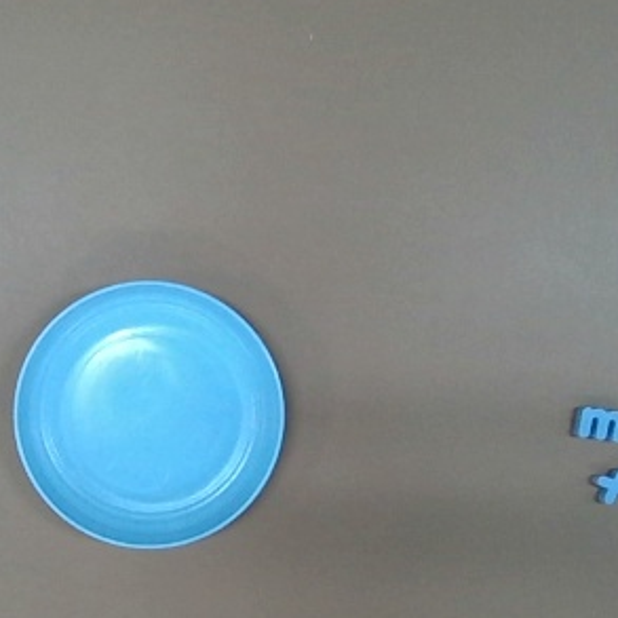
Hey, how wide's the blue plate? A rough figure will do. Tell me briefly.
Just about 20 cm.

